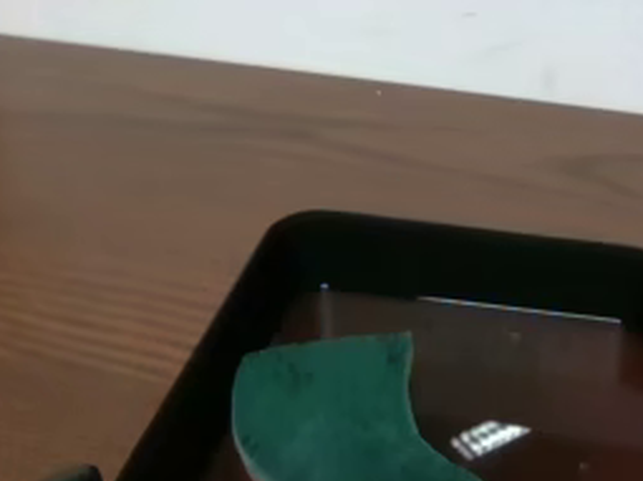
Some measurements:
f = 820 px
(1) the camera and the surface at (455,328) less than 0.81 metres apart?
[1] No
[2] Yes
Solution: [2] Yes
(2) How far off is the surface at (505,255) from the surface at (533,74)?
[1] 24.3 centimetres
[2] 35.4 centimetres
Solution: [1] 24.3 centimetres
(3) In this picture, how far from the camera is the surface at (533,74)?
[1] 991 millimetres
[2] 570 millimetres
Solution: [2] 570 millimetres
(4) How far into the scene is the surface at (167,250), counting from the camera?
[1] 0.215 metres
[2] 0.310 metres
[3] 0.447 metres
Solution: [3] 0.447 metres
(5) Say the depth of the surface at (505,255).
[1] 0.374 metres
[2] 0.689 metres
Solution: [1] 0.374 metres
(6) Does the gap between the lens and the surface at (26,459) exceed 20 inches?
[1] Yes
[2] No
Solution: [2] No
